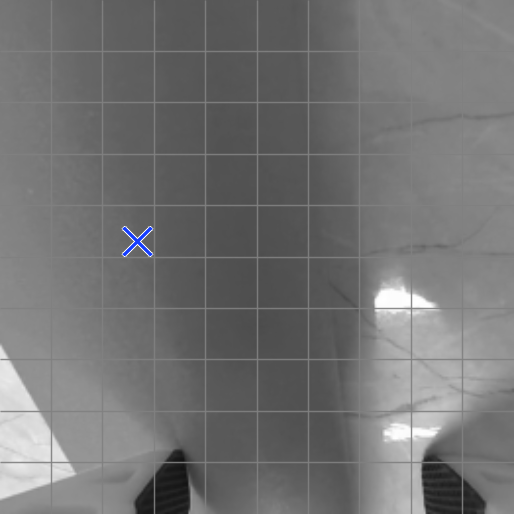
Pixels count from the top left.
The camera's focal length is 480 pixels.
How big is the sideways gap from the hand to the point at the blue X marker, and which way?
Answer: 0.028 metres to the left
